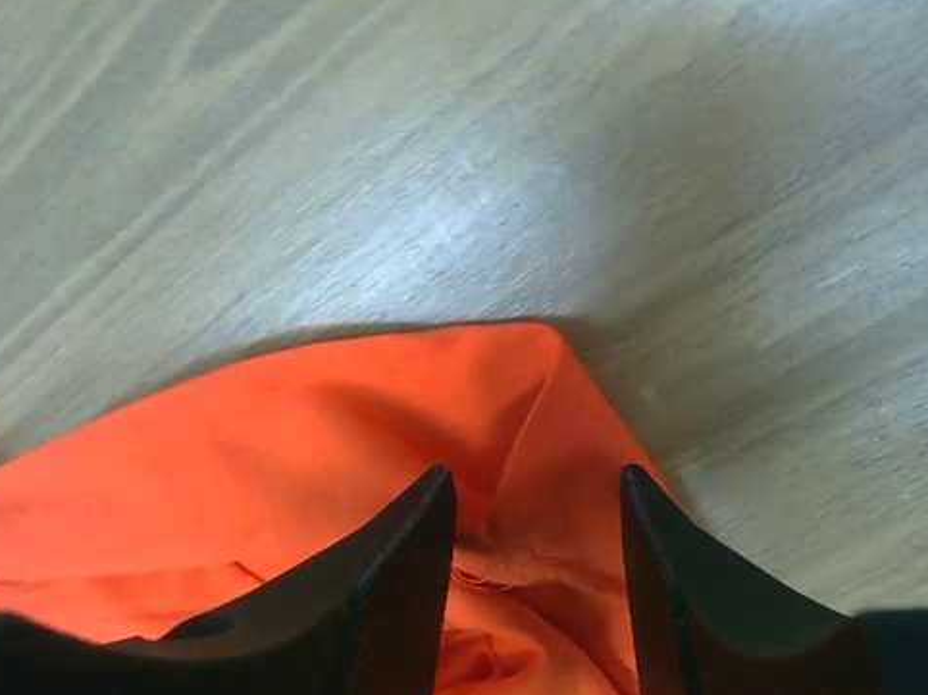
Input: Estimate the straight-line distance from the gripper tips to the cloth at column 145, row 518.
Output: 9.5cm
